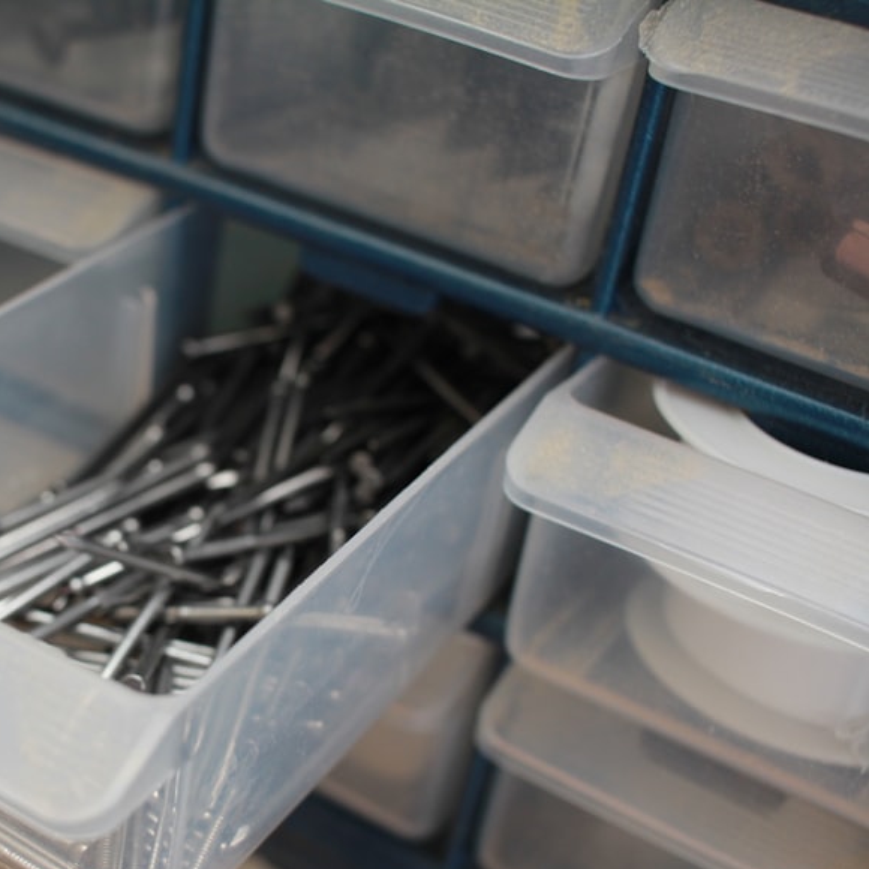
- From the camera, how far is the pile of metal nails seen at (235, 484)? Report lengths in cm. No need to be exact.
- Approximately 31 centimetres.
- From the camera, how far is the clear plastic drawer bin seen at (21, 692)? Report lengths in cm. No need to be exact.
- Approximately 24 centimetres.
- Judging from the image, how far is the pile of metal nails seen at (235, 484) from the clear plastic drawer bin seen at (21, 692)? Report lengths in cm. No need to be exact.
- It's about 7 centimetres.
